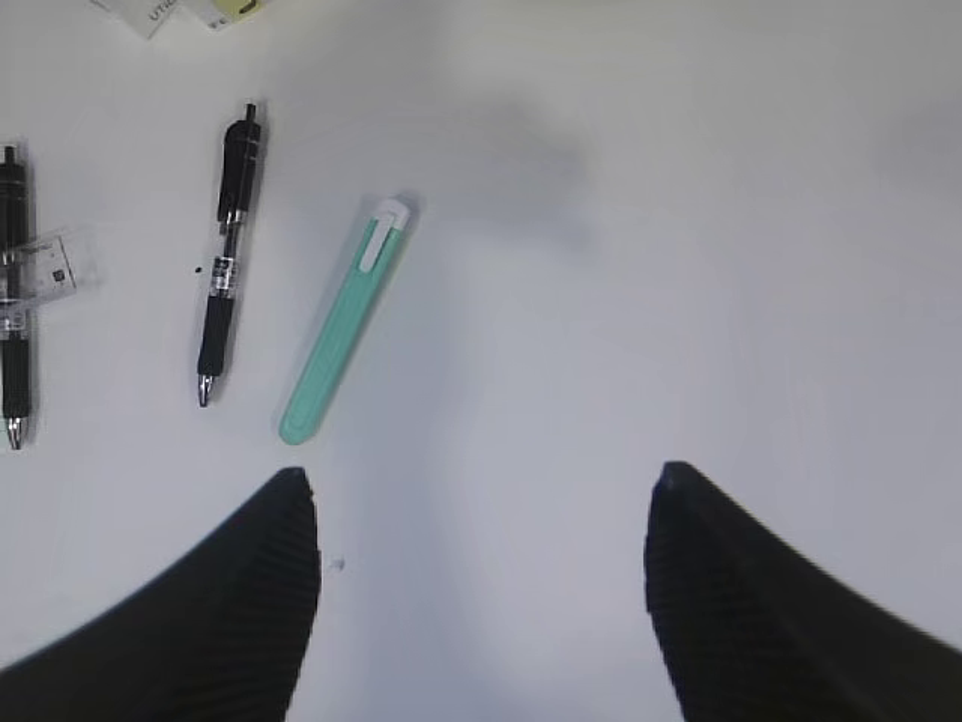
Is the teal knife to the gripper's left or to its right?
left

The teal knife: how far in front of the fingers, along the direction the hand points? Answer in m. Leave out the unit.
0.221

